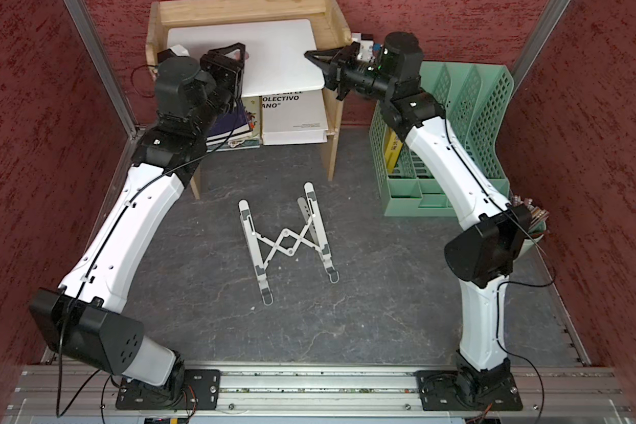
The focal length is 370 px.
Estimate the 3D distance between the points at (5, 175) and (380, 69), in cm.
74.1
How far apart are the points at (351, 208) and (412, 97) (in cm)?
47.4
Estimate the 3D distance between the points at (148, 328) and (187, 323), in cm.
8.9
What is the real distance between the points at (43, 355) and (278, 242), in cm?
58.9
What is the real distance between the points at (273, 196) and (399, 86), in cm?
54.9
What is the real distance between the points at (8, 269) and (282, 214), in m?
0.613
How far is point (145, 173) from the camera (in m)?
0.491
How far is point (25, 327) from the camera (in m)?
0.779
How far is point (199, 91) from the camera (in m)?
0.519
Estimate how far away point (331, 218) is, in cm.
101.8
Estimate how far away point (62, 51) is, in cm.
90.3
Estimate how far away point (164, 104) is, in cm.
50.2
